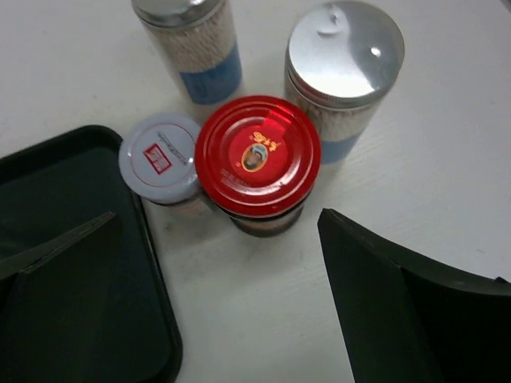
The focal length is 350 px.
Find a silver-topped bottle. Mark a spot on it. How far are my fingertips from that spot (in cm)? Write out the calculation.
Where the fingertips would meet: pixel (218, 219), depth ≈ 14.9 cm
Silver-topped bottle: pixel (345, 54), depth ≈ 17.0 cm
Forward = object depth - fingertip depth = 17.0 - 14.9 = 2.1 cm
Right of the fingertips ≈ 6.2 cm
Down from the fingertips ≈ -7.8 cm
Straight-line distance = √(forward² + right² + down²) = √(2.1² + 6.2² + (-7.8)²) = 10.2 cm
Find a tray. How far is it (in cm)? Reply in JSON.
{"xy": [33, 195], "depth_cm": 33.6}
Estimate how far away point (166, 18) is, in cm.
19.6
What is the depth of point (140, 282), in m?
0.30
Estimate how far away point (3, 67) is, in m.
0.38
